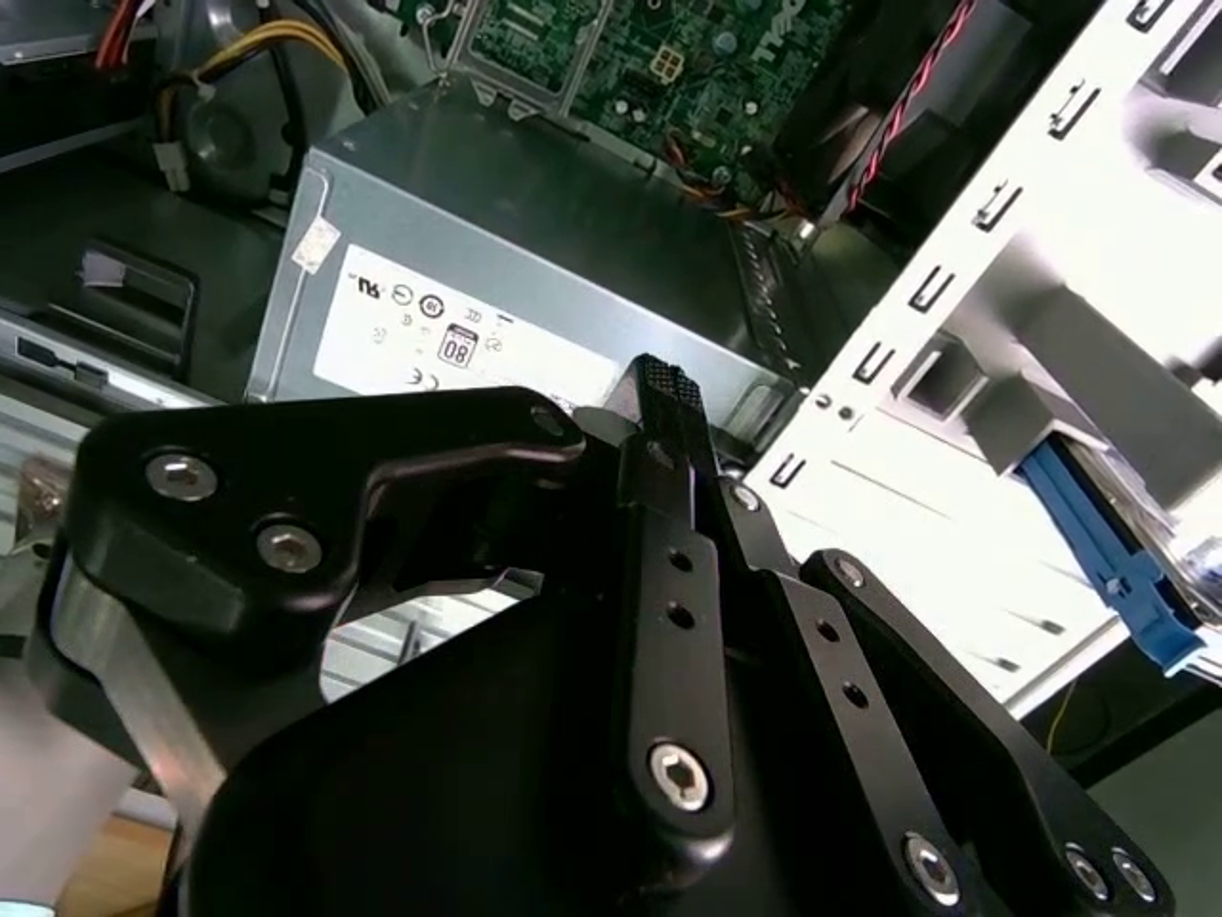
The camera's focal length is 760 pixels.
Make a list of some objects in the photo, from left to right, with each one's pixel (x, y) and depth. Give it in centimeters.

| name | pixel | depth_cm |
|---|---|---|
| yellow cable | [308, 33] | 26.5 |
| silver power supply unit | [440, 239] | 19.2 |
| green circuit board | [718, 81] | 29.1 |
| red black twisted cable | [894, 123] | 16.1 |

